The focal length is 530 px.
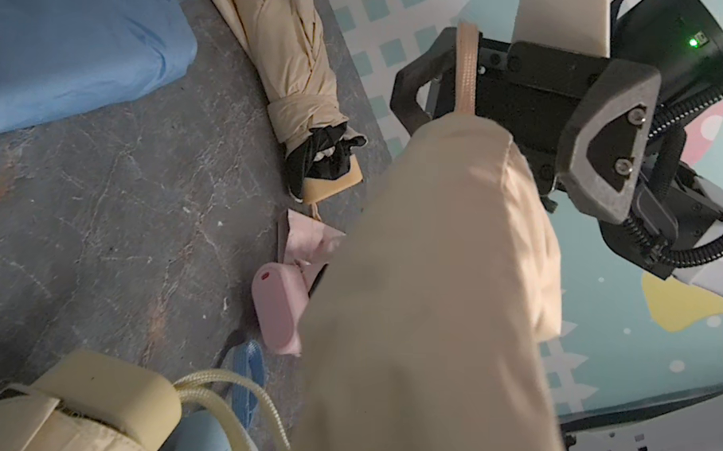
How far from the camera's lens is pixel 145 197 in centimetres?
30.9

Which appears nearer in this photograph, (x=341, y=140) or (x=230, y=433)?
(x=230, y=433)

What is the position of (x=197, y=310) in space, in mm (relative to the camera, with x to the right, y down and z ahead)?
(-91, 42, 328)

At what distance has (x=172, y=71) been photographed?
0.948ft

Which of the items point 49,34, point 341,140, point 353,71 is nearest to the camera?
point 49,34

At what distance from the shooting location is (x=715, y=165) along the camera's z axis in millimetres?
629

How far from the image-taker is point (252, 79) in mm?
428

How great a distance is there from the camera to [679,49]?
282 mm

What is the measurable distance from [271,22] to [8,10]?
229mm

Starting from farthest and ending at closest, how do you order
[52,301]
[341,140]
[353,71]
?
1. [353,71]
2. [341,140]
3. [52,301]

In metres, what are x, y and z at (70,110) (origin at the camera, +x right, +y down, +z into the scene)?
(-0.123, -0.048, 0.238)

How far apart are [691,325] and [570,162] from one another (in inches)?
26.77

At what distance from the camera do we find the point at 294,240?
1.367 ft

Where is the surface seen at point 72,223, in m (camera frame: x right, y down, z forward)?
(-0.131, -0.004, 0.266)

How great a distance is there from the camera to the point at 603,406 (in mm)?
856

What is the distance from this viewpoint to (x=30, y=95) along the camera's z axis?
21.3cm

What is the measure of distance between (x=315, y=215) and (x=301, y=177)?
0.140 feet

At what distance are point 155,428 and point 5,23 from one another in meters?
0.145

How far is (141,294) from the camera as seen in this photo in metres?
0.296

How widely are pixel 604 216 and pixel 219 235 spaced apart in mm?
234

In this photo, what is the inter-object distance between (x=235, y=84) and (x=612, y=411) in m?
0.762

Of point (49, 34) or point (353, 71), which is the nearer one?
point (49, 34)
